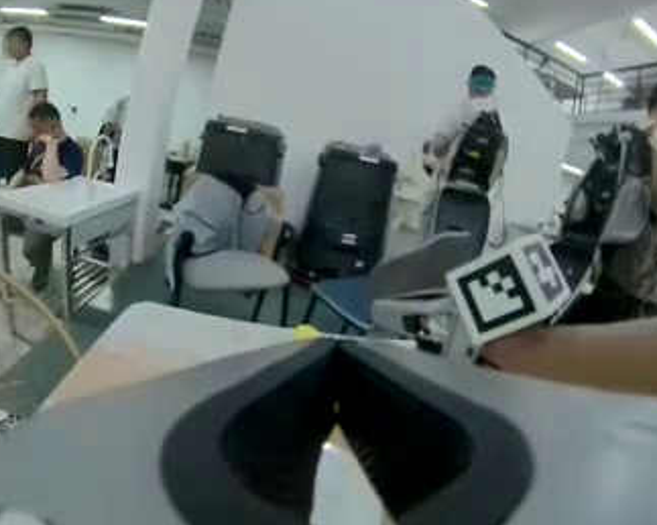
| pixel <538, 131> vs pixel <78, 82> closest | pixel <538, 131> |
| which farther pixel <348, 320> vs pixel <92, 62> | pixel <92, 62> |
| estimated 3D distance, pixel <572, 19> to pixel <538, 131> (m) | 4.78 |
| lens-to-pixel <572, 19> distance (m) | 4.16 |
| far object pixel <316, 86> vs pixel <177, 334> | pixel <316, 86> |
| 3D distance between pixel <78, 82> and pixel <348, 320> (m) | 5.56 |
